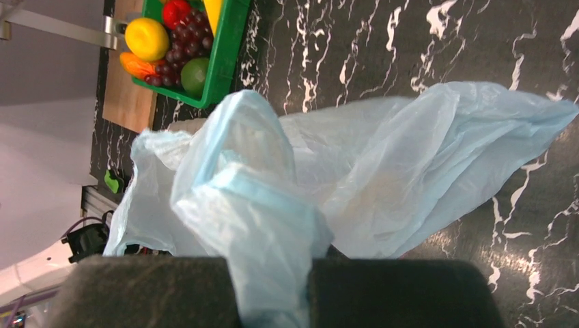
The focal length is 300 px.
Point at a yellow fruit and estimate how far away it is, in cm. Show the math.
Location: (145, 33)
Edge pixels: (133, 52), (161, 24)
Size in pixels = √((161 − 133)² + (52 − 24)²) = 40 px
True size ≈ 7.1 cm
Depth = focal length × true size ÷ size in pixels = 300 × 7.1 ÷ 40 = 53.2 cm
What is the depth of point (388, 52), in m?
0.383
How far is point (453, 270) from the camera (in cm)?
3.3
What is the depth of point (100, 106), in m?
0.826
